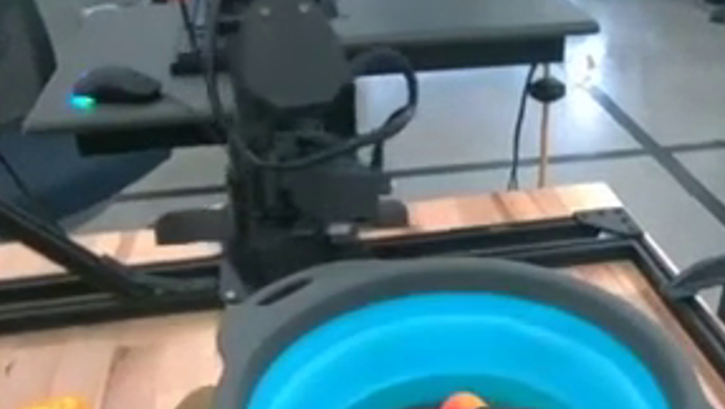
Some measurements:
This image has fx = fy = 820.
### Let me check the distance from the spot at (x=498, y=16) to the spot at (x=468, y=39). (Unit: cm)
8.5

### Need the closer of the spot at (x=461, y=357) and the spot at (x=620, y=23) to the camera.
spot at (x=461, y=357)

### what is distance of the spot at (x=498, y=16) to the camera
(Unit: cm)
117.2

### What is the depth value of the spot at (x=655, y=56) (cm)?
413.8

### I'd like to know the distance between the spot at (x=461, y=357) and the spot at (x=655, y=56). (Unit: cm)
408.0

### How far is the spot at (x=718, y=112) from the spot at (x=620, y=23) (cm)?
134.7

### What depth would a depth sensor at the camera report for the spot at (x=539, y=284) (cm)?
40.6

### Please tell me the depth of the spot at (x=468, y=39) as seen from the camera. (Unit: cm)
111.8

